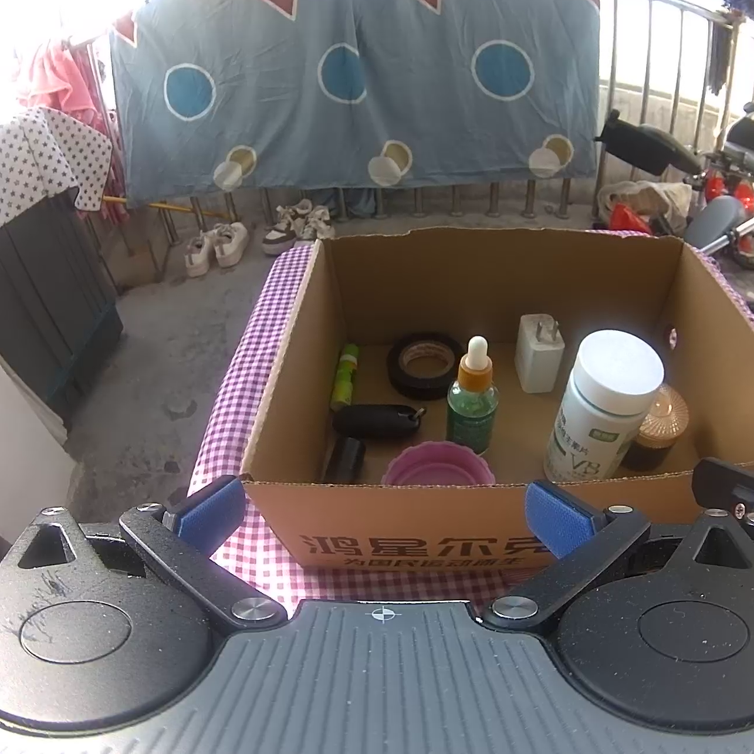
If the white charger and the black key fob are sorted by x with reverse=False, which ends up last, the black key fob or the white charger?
the white charger
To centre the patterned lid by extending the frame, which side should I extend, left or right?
right
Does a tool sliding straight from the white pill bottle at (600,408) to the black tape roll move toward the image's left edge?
yes
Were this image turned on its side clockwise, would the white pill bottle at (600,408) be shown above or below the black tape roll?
below
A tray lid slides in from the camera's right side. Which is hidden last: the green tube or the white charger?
the green tube
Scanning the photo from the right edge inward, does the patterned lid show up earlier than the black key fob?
yes
